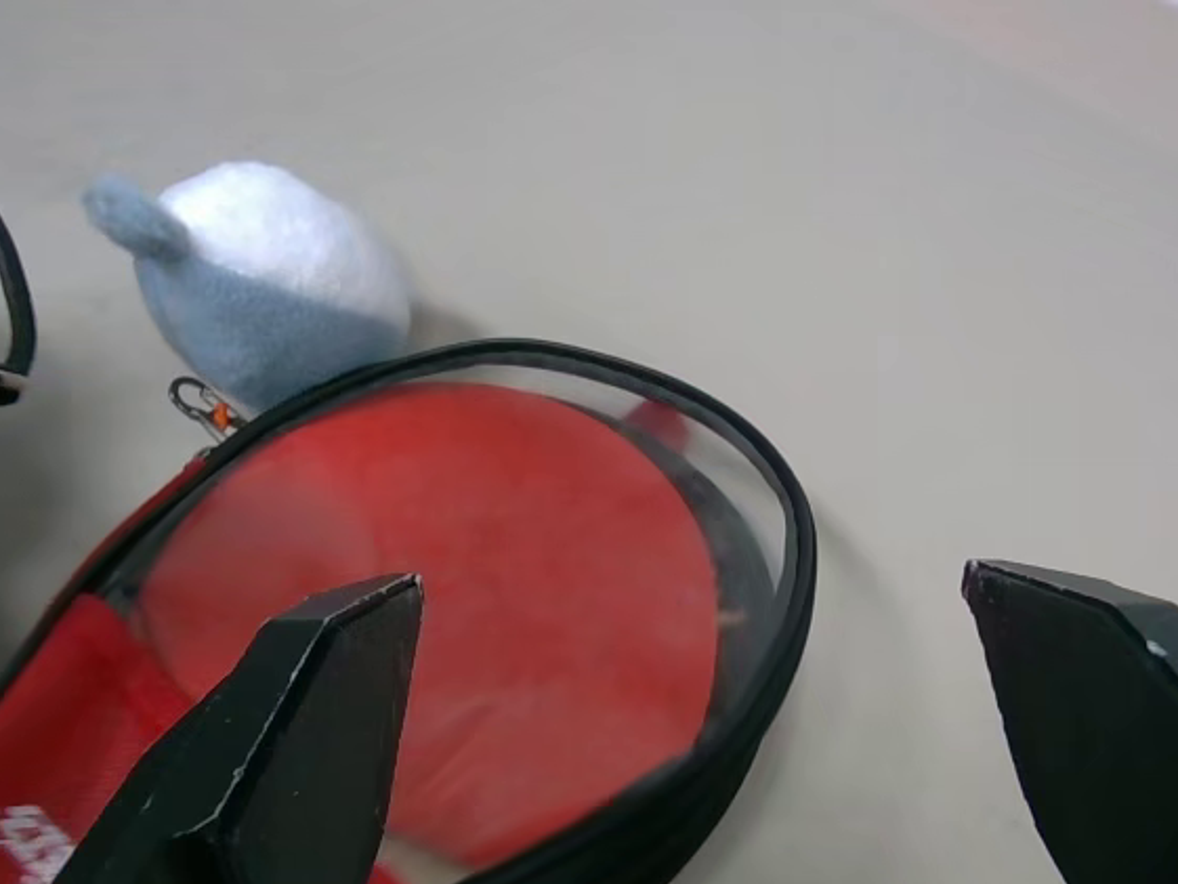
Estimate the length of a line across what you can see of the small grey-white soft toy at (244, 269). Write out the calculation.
Real size ≈ 6.5 cm
Edge pixels: (157, 324), (344, 207)
Size in pixels = sqrt((344 - 157)^2 + (324 - 207)^2) = 221 px
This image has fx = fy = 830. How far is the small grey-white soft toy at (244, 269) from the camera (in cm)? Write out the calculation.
Distance from the camera = focal length * real size / size in pixels = 830 * 6.5 / 221 = 24.4 cm
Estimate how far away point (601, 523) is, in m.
0.224
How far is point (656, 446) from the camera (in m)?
0.251
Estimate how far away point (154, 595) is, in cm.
20.8
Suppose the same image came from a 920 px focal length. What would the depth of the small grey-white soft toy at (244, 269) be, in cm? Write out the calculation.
Distance from the camera = focal length * real size / size in pixels = 920 * 6.5 / 221 = 27.1 cm
